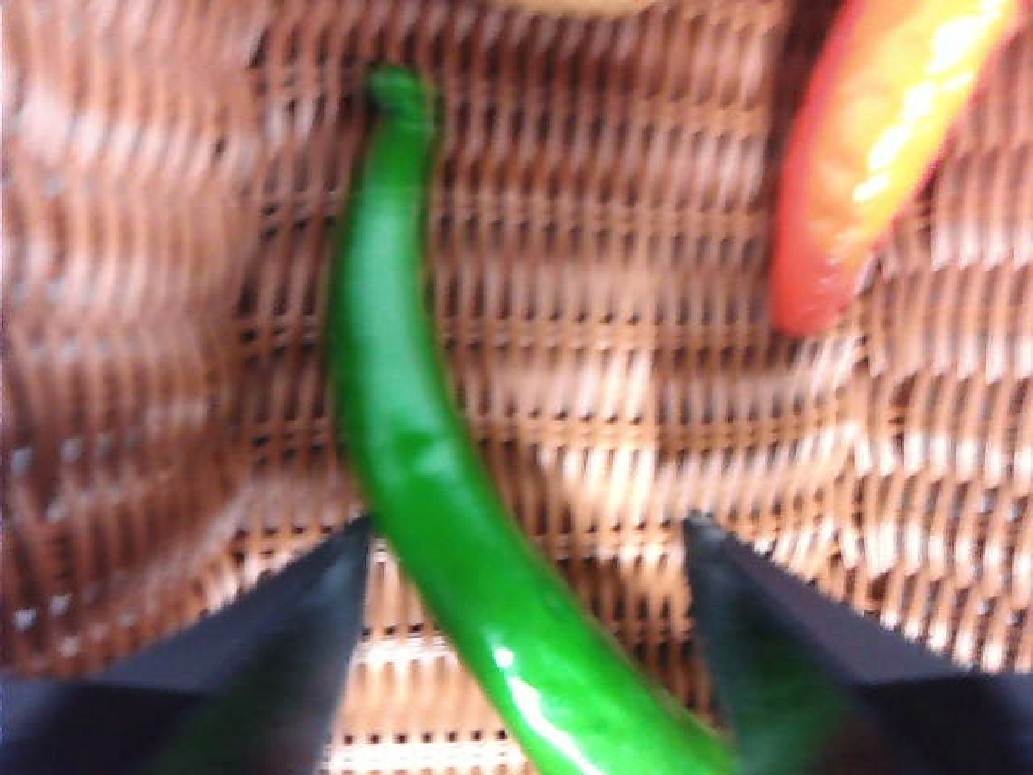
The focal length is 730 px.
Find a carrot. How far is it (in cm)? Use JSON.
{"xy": [872, 146], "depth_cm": 13.1}
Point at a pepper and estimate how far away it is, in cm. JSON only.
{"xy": [423, 486], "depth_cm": 12.8}
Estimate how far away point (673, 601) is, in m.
0.111
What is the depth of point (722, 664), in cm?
9.8
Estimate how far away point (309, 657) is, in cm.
8.8
